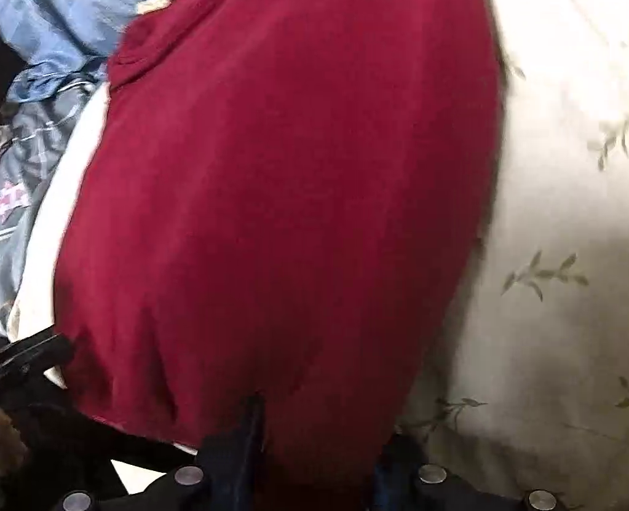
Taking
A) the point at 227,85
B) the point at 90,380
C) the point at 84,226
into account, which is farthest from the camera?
the point at 84,226

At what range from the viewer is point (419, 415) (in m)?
0.110

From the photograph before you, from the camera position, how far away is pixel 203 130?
16.2 cm

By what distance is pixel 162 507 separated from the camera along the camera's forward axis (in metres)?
0.062

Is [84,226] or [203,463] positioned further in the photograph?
[84,226]

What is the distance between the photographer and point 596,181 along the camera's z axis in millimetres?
87

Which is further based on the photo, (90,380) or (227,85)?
(90,380)

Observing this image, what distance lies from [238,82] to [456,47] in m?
0.092

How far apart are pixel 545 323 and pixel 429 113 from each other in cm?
7.4

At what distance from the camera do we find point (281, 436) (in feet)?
0.336

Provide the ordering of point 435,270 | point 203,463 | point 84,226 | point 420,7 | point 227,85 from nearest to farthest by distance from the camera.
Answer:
point 203,463 < point 435,270 < point 420,7 < point 227,85 < point 84,226

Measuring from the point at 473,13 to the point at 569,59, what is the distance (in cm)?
4.4

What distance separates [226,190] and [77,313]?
0.174 m

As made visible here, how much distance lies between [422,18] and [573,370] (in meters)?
0.136

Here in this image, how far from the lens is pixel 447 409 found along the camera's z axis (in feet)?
0.345

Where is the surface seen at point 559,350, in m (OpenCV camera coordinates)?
(0.070, 0.024, 0.089)

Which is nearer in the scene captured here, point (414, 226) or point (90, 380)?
point (414, 226)

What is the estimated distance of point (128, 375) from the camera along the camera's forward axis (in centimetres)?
16.3

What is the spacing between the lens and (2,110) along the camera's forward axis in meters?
0.556

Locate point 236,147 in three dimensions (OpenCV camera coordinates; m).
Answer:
(-0.030, -0.043, 0.142)

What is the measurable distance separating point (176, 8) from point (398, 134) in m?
0.324

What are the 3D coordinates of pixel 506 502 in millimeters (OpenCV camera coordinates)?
(45, 54, 65)

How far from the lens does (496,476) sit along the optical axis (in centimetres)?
9.1
